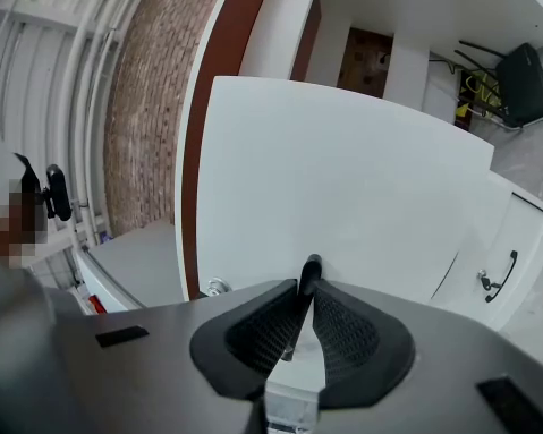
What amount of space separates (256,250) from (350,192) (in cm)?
7.3

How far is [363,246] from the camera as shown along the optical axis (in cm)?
9.7

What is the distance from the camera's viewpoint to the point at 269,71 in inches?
7.15

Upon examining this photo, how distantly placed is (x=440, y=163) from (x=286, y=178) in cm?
10.0

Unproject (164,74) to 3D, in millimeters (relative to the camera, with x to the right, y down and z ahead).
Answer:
(-704, -837, 788)

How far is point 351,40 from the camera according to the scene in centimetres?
43.6

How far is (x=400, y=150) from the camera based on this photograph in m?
0.078

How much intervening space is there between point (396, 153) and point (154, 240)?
102.6cm

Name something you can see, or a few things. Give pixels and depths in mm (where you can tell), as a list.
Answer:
- black box [525, 82]
- low cabinet door [502, 275]
- panel [338, 179]: 94 mm

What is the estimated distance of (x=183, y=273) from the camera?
25.1 centimetres

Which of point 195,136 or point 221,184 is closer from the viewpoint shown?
point 221,184

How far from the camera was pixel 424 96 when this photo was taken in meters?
0.393

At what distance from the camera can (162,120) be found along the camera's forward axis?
0.887m

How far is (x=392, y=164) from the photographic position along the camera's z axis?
0.082 metres

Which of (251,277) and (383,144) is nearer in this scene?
(383,144)

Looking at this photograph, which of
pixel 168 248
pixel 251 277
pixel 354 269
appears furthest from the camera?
pixel 168 248

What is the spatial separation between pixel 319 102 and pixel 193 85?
0.154 metres

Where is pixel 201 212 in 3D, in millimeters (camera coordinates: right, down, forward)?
(-52, -3, 127)
